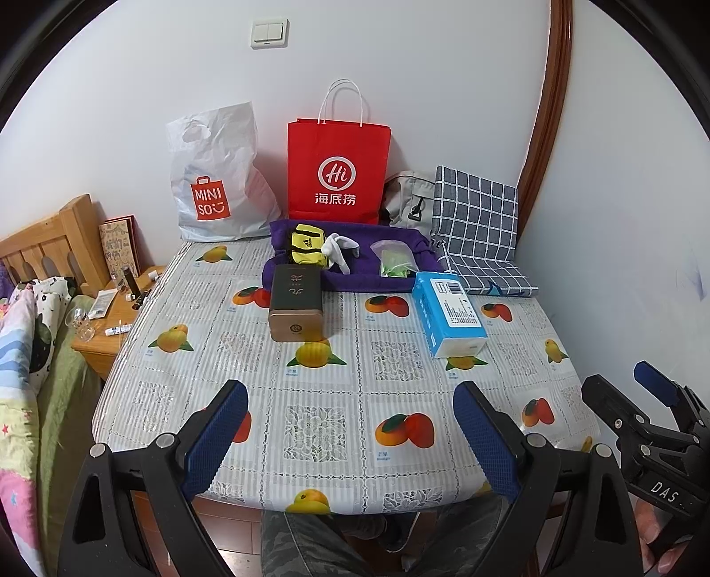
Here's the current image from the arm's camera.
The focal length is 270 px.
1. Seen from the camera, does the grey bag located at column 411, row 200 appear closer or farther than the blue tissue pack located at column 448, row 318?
farther
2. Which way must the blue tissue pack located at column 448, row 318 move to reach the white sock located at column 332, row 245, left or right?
left
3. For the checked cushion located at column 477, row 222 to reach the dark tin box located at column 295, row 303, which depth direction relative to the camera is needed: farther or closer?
closer
